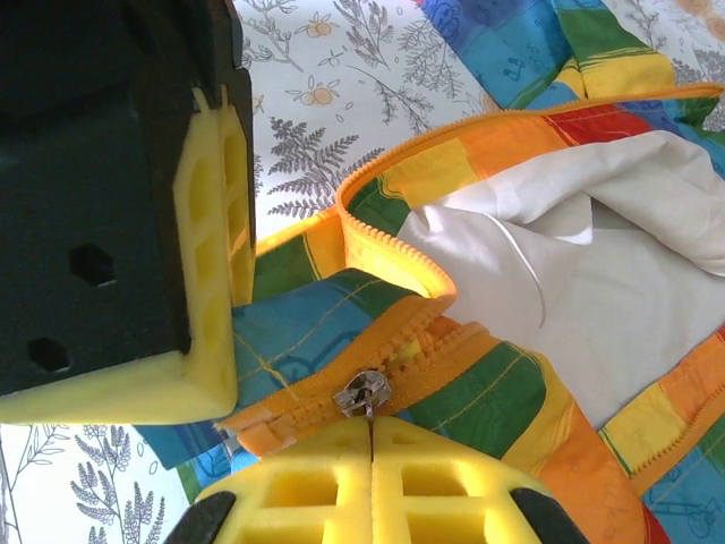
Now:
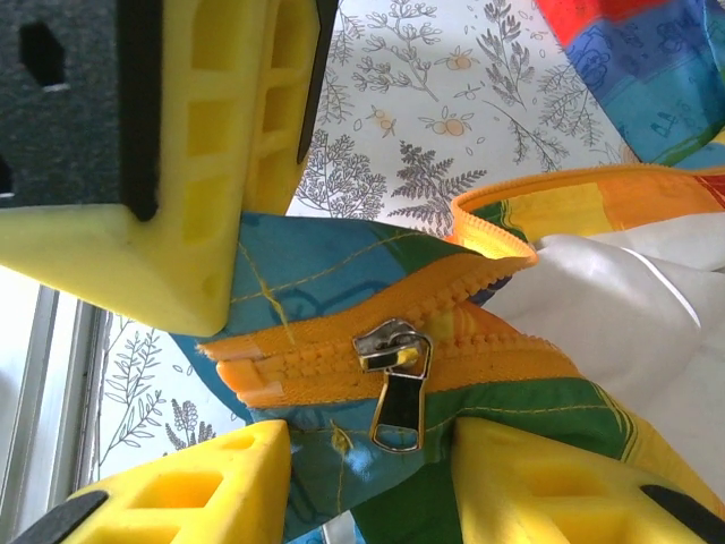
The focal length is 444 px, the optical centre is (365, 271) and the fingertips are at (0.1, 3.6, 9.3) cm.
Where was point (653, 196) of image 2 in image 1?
[508, 142]
